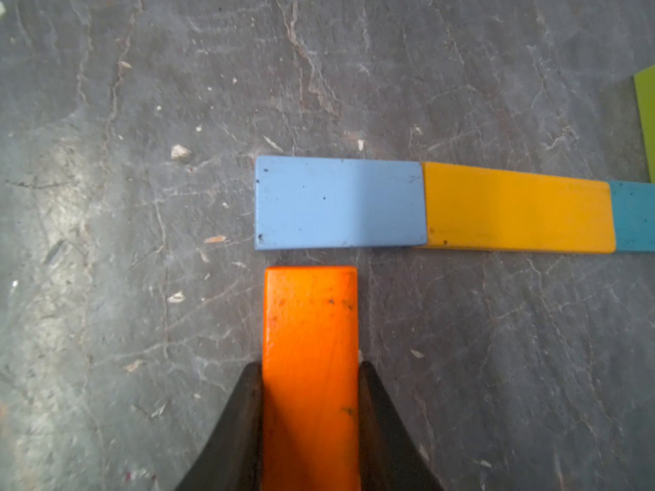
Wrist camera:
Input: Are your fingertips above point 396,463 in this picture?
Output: Yes.
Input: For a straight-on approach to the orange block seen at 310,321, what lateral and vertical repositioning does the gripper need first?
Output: About 1 mm to the left and 24 mm up.
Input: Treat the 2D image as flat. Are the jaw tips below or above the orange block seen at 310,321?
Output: In the 2D image, the jaw tips are below the orange block seen at 310,321.
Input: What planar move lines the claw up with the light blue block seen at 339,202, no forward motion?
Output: Needs 9 mm to the right and 49 mm up to point at the light blue block seen at 339,202.
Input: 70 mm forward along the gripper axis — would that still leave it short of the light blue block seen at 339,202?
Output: no
